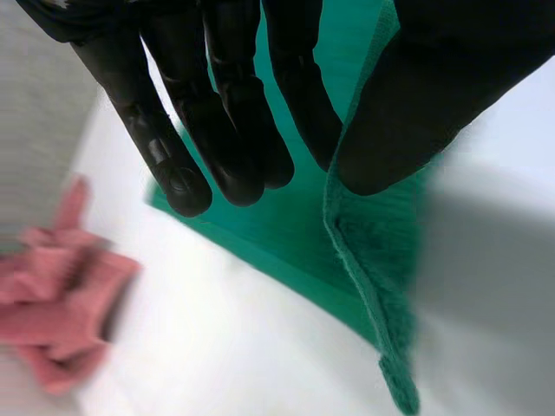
pixel <23, 384> depth value (inches): 16.3
pixel <479, 282> z distance from camera (inches): 6.8
far object pixel <496, 382> vs pixel <301, 365>: pixel <301, 365>
pixel <274, 209> z distance from camera (inches): 10.7
sensor-to-pixel <458, 327> distance (inches): 6.8
pixel <120, 170> camera distance (inches): 19.7
